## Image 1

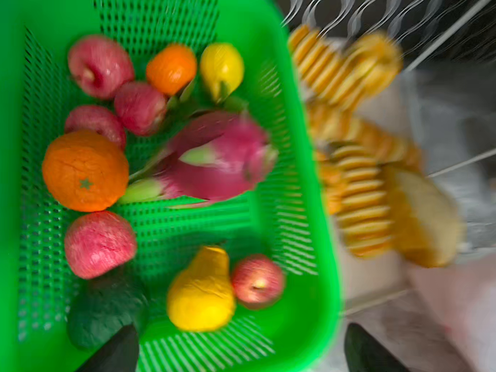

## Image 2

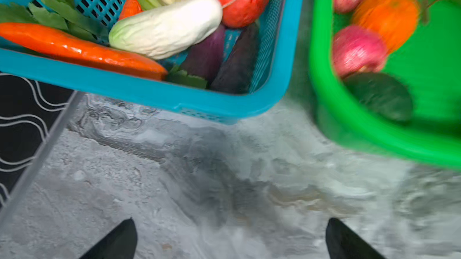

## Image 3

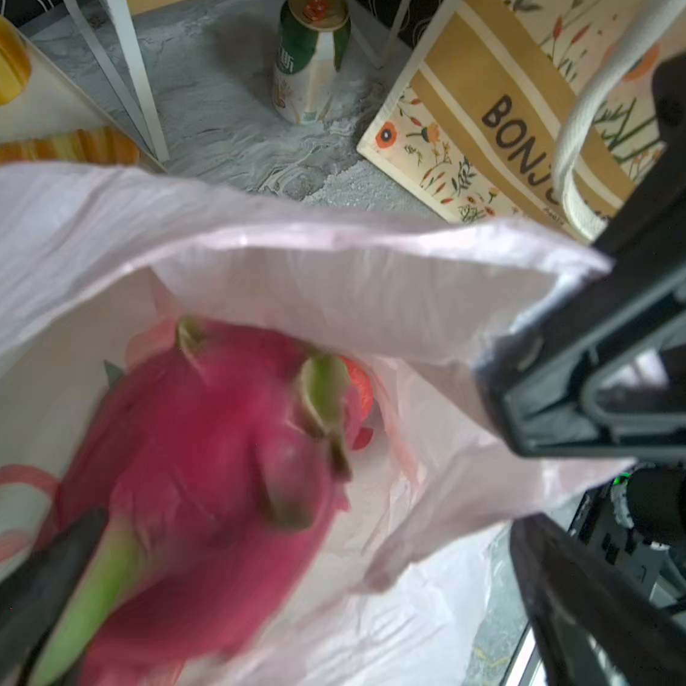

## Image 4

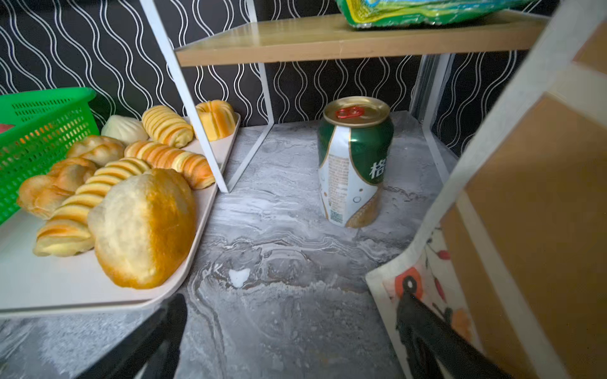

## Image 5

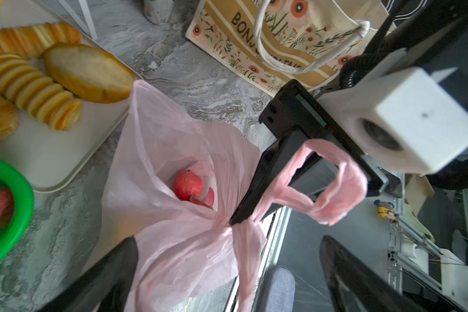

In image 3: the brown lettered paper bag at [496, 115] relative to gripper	right: 15.6 centimeters / up: 6.4 centimeters / forward: 30.0 centimeters
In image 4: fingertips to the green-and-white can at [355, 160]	11.6 centimeters
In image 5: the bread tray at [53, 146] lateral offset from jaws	left: 30.8 centimeters
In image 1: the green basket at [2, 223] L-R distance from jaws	left: 16.6 centimeters
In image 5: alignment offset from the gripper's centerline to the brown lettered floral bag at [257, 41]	right: 5.9 centimeters / up: 8.5 centimeters
